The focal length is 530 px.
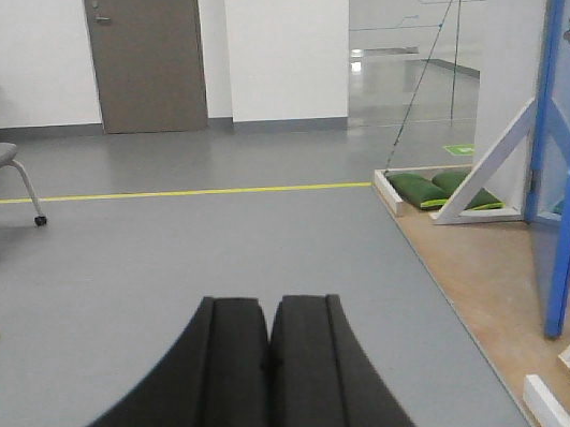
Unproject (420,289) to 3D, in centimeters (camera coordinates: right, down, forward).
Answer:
(49.6, 27.8, 198.6)

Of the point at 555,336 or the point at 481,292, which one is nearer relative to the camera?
the point at 555,336

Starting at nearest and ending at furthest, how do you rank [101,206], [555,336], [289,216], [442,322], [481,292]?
[555,336]
[442,322]
[481,292]
[289,216]
[101,206]

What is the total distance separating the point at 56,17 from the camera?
4.252 m

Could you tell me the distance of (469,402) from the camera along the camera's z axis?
142.8 centimetres

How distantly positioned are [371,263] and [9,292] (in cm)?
144.0

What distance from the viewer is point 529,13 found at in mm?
2274

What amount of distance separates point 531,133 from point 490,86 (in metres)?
0.466

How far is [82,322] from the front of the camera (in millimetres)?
1852

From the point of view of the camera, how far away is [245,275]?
2.123 meters

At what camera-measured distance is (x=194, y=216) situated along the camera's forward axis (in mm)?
2736

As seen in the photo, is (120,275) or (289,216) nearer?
(120,275)

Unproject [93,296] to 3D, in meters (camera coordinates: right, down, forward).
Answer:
(-0.726, 0.316, 2.014)

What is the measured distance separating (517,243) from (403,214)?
536 millimetres

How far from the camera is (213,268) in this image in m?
2.193

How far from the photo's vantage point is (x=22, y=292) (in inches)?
81.00

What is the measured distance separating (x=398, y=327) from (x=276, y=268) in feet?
1.966

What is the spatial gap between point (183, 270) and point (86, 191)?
4.345 feet

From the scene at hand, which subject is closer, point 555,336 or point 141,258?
point 555,336

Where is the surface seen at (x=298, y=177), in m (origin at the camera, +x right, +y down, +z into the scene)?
(0.084, -0.223, 3.280)

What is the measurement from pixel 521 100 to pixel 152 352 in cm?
188.8

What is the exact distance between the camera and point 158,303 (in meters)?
1.956

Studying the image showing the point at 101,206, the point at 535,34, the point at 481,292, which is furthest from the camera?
the point at 101,206
